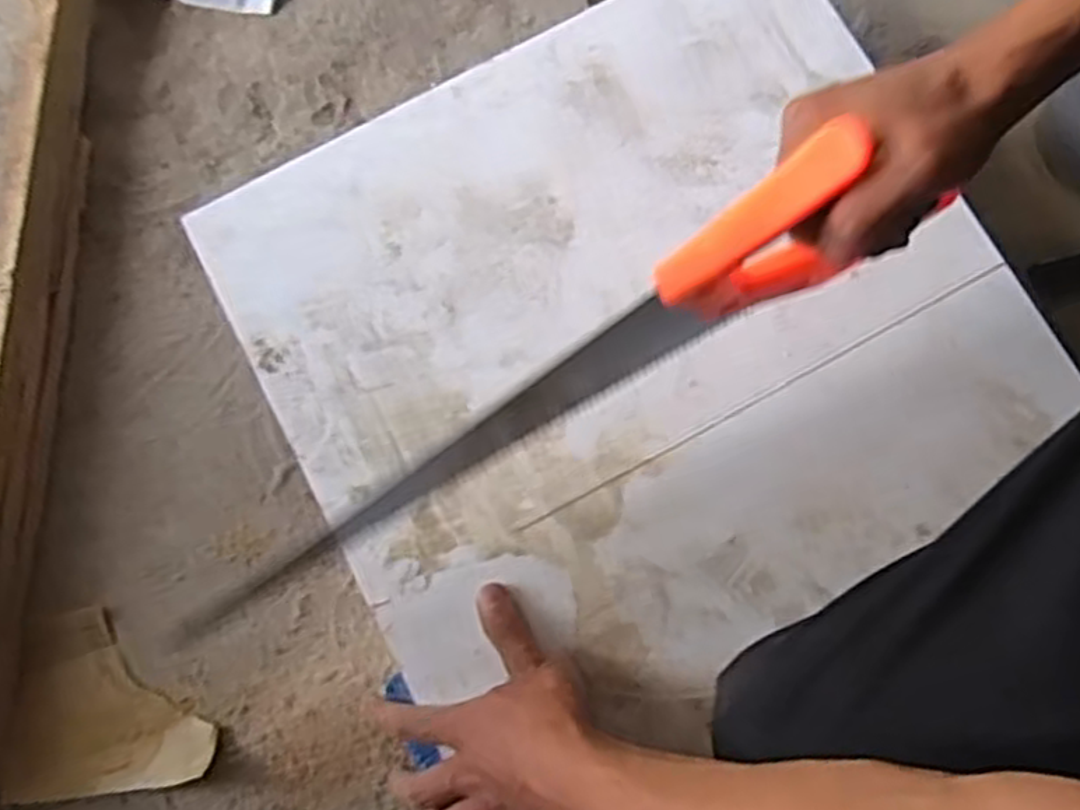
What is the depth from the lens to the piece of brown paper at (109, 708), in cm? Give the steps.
Edge pixels: (12, 730), (219, 730)
True span across the line of sight ~ 13.4 cm
Span in pixels = 219 - 12 = 207 px
Focal length ~ 920 px
Depth = focal length * true span / span in pixels = 920 * 13.4 / 207 = 59.6 cm
